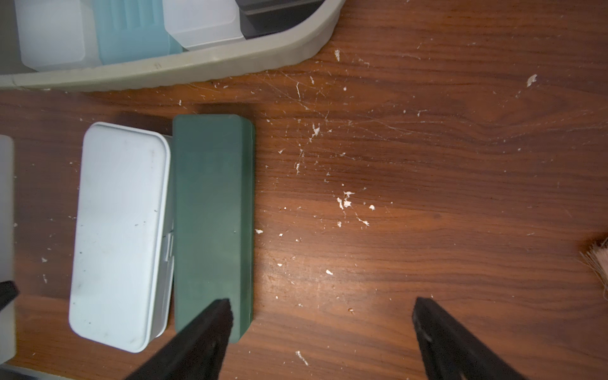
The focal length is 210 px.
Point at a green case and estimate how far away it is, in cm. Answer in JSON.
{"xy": [214, 140], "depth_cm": 19.3}
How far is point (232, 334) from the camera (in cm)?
19.6
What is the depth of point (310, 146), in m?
0.21
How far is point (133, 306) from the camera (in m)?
0.20
